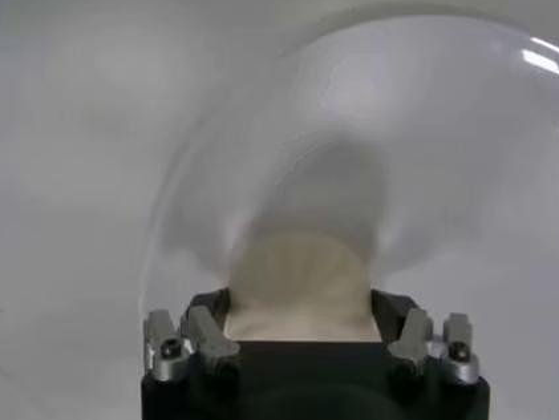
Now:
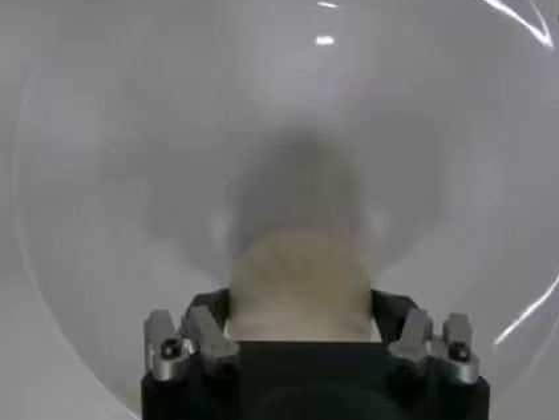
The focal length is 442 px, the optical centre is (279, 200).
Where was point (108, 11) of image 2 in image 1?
[239, 135]
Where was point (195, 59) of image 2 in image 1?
[318, 182]
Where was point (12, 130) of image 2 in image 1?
[137, 238]
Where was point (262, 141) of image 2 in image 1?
[377, 270]
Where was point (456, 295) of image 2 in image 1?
out of view
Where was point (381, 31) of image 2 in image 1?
[510, 164]
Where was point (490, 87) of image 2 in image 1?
out of view
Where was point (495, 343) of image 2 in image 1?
out of view
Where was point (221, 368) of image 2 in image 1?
on the gripper
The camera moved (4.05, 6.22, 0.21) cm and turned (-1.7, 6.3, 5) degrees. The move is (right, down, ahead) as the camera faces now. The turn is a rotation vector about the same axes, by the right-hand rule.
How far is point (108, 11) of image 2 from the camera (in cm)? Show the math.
In image 1: (239, 135)
Lens distortion: small
Without the rotation = (239, 135) rotated by (1.7, -6.3, -5) degrees = (183, 126)
Parallax in y = 126 − 11 = 115 px
Pixels from centre = 126 − 200 = -74 px
Depth = (focal length × move down − pixels from centre × move ahead) ÷ parallax = (442 × 6.22 − (-74) × 0.21) ÷ 115 = (2749.24 − (-15.54)) ÷ 115 = 2764.78 ÷ 115 = 24.0 cm
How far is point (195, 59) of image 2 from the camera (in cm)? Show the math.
In image 1: (318, 182)
Lens distortion: small
Without the rotation = (318, 182) rotated by (1.7, -6.3, -5) degrees = (267, 168)
Parallax in y = 168 − 59 = 109 px
Pixels from centre = 168 − 200 = -32 px
Depth = (focal length × move down − pixels from centre × move ahead) ÷ parallax = (442 × 6.22 − (-32) × 0.21) ÷ 109 = (2749.24 − (-6.72)) ÷ 109 = 2755.96 ÷ 109 = 25.3 cm
